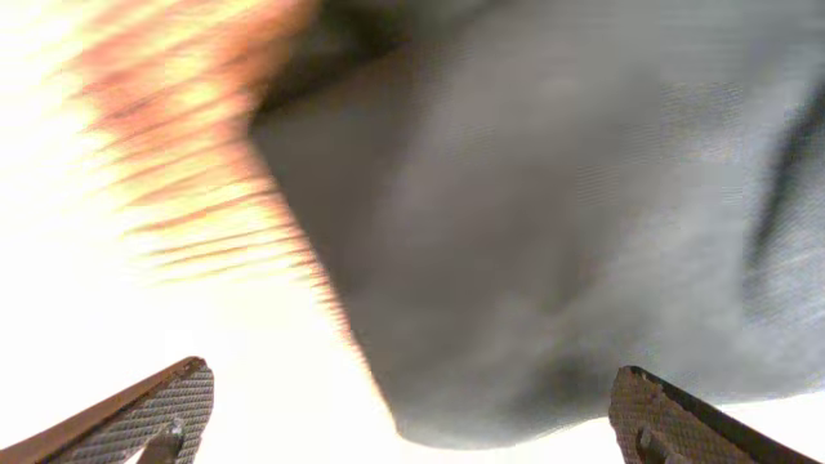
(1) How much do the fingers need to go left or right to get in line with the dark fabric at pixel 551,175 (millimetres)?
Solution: 46 mm to the right.
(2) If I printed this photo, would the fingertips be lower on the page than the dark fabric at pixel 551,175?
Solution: Yes.
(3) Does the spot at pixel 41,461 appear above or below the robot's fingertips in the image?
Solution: Below.
